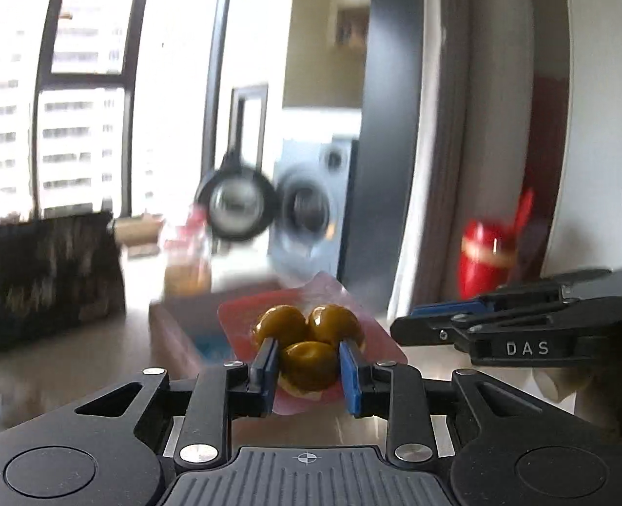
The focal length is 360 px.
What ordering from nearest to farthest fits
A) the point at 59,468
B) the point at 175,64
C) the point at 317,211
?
the point at 59,468 → the point at 317,211 → the point at 175,64

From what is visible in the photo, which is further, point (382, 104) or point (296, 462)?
point (382, 104)

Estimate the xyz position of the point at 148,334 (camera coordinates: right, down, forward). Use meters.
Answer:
(-0.218, 0.109, 0.451)

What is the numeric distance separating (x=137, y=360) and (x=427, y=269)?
1.48 meters

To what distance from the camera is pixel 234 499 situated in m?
0.05

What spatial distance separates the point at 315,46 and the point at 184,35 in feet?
3.39

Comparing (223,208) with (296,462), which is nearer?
(296,462)

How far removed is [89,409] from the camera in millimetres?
69

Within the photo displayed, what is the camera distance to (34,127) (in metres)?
1.74

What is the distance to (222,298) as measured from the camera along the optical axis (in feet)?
1.56

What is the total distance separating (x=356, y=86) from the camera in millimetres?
2135

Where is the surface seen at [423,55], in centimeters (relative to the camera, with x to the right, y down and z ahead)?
(50.5, -87.8, 140.8)

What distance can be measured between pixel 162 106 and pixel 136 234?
961mm

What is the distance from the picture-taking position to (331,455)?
6.1 cm

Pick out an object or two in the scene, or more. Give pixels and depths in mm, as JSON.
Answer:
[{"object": "black snack bag", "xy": [42, 274], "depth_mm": 378}, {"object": "red vase", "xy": [485, 259], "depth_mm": 1345}]

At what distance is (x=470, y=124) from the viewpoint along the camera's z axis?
1.60 m

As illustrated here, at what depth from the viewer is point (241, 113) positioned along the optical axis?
8.120 ft

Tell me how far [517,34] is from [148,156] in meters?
2.51
